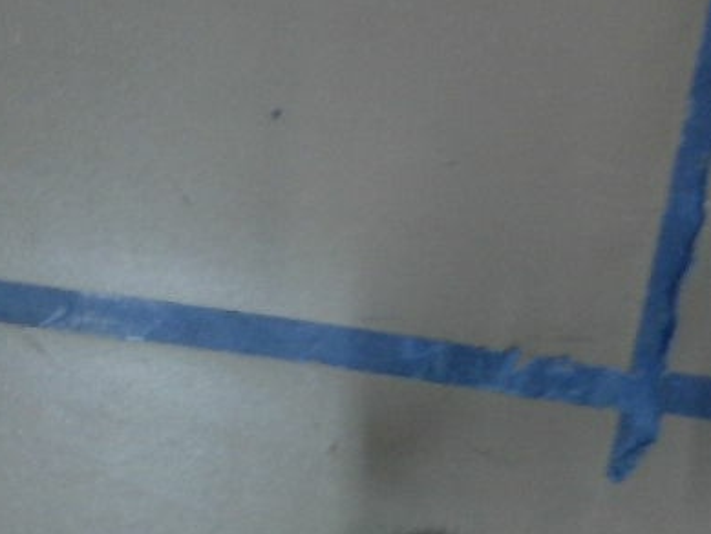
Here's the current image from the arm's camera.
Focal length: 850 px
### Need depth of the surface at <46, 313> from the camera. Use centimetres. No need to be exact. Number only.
20

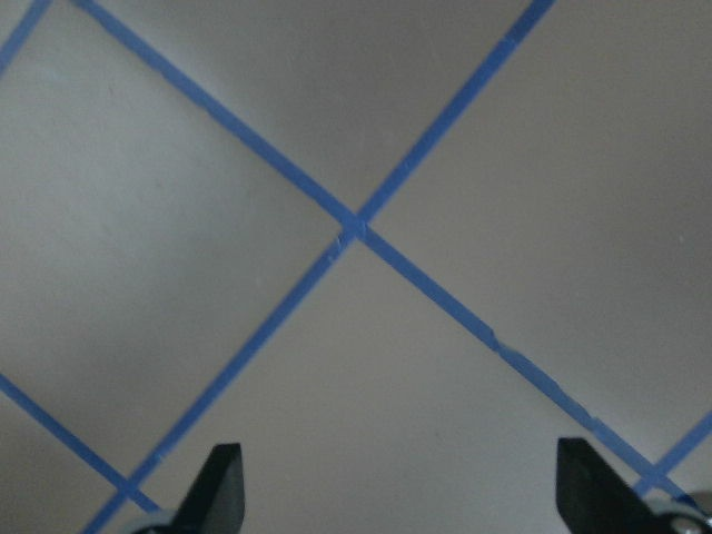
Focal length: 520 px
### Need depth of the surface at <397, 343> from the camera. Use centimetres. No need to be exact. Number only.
32

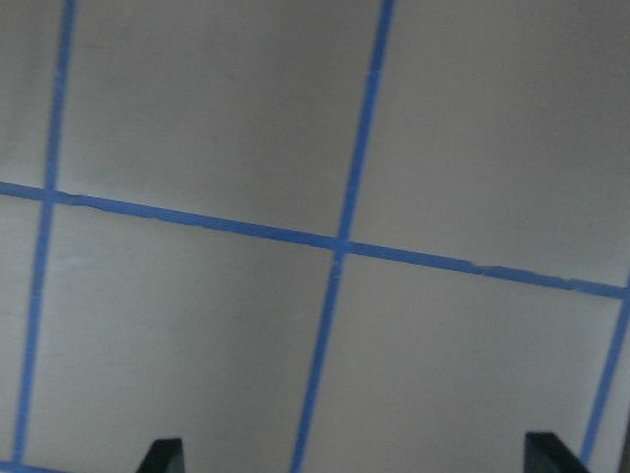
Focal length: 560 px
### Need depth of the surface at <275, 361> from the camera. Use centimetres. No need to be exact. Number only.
46

